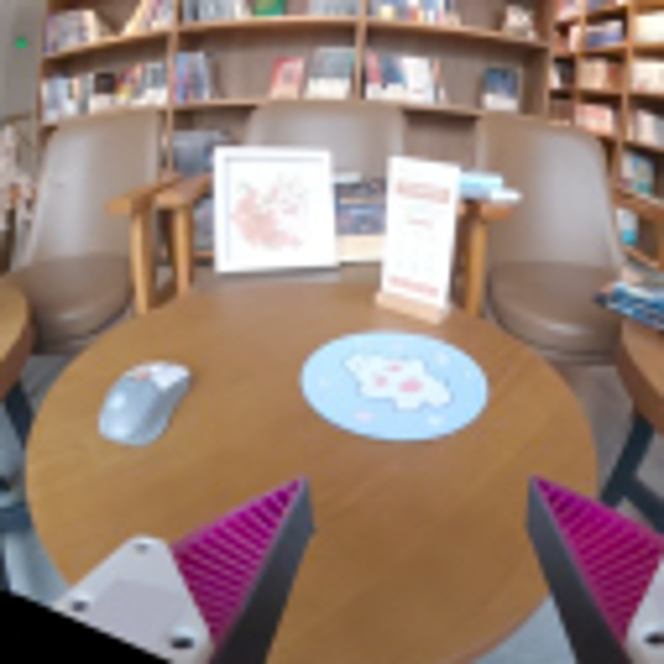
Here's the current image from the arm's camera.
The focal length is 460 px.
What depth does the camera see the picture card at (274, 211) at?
1.030 m
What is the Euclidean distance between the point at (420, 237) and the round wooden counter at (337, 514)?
0.393 m
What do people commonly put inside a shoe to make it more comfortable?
An insole
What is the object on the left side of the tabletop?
It is a grey computer mouse.
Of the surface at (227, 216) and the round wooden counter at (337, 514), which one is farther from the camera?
the surface at (227, 216)
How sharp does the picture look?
Blurry and low resolution
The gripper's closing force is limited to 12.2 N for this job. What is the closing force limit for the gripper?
The closing force limit is 12.2 N.
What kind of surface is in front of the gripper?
A round wooden tabletop
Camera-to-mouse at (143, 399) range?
0.402 m
